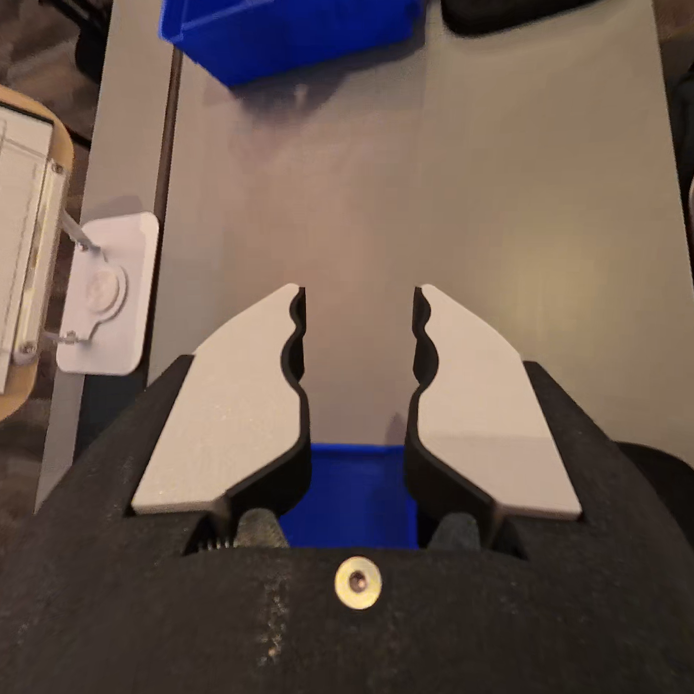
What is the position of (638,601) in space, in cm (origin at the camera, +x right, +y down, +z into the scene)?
(3.9, 3.4, 5.3)

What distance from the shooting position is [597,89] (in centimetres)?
33.0

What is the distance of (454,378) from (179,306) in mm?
485

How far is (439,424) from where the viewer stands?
7.8 cm

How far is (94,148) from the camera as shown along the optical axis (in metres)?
0.61

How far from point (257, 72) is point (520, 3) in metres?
0.32

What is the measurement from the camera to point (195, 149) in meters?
0.52

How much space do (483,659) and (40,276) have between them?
1.581ft

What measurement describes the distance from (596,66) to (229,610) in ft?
1.58

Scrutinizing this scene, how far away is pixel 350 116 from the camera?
0.43 m

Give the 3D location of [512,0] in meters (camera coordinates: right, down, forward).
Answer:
(0.167, -0.350, 0.347)

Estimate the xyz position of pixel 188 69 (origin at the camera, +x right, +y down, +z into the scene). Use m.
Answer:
(-0.235, -0.417, 0.545)

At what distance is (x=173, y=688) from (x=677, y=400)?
371mm

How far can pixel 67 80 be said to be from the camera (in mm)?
1901

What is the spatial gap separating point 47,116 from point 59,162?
49 mm

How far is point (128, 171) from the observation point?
57.2 cm

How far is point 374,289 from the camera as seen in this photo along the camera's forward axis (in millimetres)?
401

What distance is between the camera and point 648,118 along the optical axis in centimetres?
31.2
